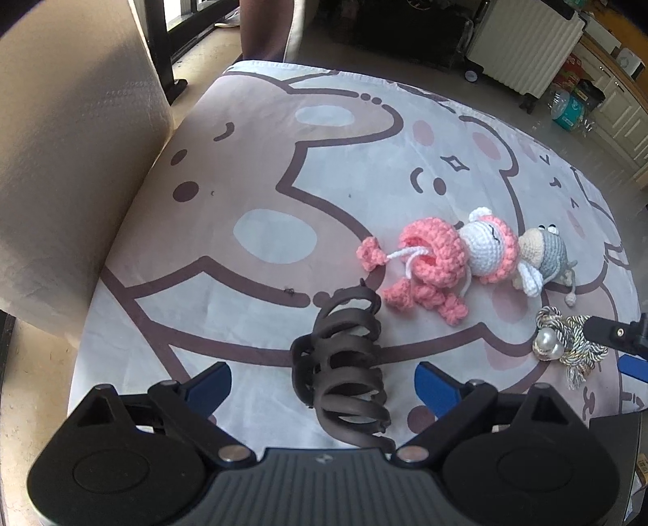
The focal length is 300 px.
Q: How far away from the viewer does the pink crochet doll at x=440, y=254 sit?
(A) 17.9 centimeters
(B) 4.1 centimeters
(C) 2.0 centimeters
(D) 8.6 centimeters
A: (A) 17.9 centimeters
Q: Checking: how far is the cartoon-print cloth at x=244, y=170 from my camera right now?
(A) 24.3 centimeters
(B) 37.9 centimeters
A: (A) 24.3 centimeters
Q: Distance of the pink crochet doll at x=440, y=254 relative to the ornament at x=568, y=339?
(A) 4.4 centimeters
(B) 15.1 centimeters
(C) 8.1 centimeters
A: (B) 15.1 centimeters
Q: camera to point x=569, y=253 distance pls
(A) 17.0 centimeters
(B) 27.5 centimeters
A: (B) 27.5 centimeters
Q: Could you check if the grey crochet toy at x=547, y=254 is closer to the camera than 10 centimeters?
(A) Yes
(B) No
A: (B) No
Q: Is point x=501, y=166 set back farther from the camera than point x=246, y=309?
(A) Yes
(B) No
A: (A) Yes
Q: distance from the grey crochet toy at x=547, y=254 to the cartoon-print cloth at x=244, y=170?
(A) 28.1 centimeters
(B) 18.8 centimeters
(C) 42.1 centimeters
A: (A) 28.1 centimeters
